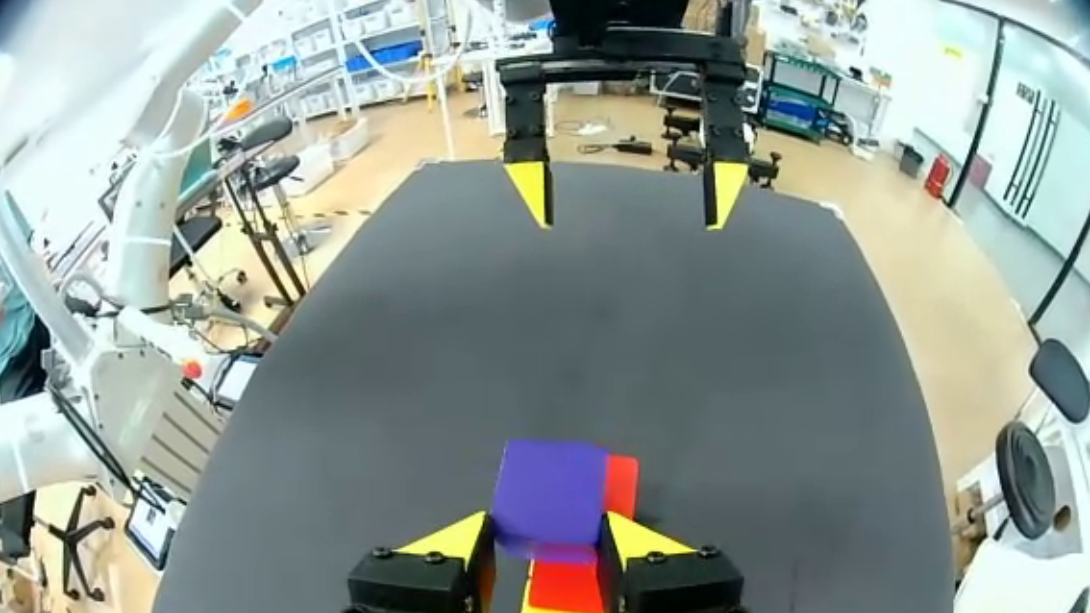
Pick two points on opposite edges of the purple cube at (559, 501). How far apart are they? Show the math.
Physical size ~ 3.0 cm
Endpoints: (494, 494), (603, 506)
Apparent size = sqrt((603 - 494)**2 + (506 - 494)**2) = 110 px
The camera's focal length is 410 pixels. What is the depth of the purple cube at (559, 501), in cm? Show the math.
Depth = focal length * physical size / apparent size = 410 * 3.0 / 110 = 11.2 cm
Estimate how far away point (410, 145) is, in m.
2.61
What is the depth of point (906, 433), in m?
0.27
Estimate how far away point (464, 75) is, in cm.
295.9
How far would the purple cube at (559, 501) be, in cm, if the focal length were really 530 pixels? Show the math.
Depth = focal length * physical size / apparent size = 530 * 3.0 / 110 = 14.5 cm
